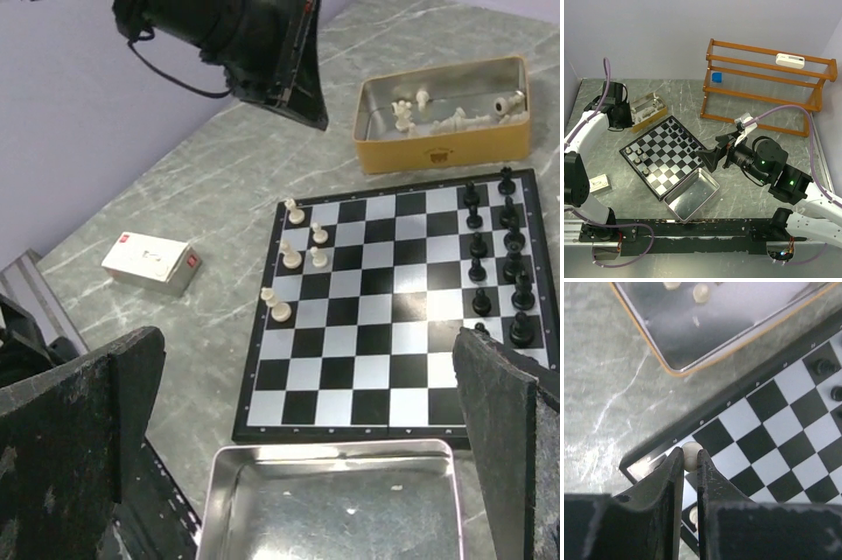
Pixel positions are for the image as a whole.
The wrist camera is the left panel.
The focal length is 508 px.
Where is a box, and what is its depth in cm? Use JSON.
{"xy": [440, 147], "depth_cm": 54.4}
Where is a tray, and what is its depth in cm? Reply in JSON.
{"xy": [335, 512], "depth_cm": 40.3}
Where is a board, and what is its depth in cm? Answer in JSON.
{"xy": [383, 317], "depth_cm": 47.1}
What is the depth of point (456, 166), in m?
0.563
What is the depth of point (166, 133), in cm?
76.0
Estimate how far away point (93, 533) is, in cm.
10.7
